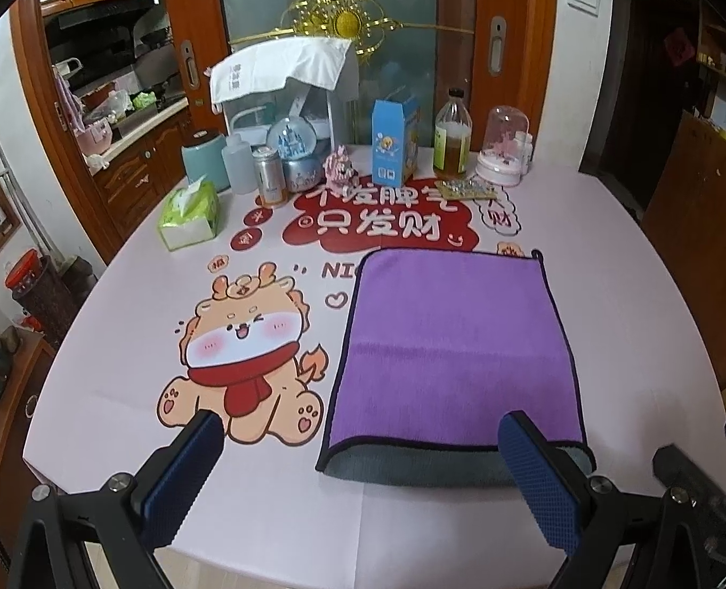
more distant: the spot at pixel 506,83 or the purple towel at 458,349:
The spot at pixel 506,83
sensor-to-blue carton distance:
0.56 m
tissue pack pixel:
189,215
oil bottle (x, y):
453,144
